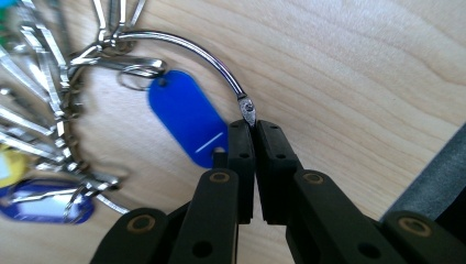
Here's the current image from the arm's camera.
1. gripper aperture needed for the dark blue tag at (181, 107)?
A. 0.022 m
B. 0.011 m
A.
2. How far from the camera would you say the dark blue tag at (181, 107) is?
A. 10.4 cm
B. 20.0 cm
A.
